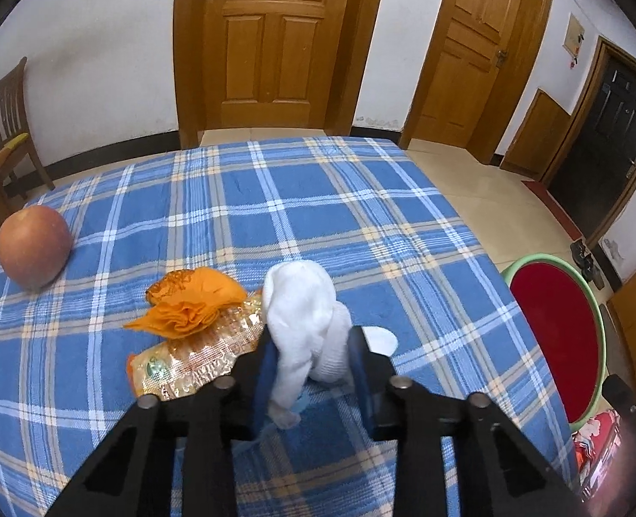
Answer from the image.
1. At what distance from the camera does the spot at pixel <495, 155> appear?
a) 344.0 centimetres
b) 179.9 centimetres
b
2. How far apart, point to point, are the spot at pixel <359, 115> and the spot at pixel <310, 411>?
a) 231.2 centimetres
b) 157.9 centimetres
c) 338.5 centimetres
b
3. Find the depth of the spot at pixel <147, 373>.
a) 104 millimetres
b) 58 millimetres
a
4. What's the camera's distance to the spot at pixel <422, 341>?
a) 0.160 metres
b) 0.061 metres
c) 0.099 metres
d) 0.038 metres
a
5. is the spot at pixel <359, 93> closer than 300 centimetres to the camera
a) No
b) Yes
b
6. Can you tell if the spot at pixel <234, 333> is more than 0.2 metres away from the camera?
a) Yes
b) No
b
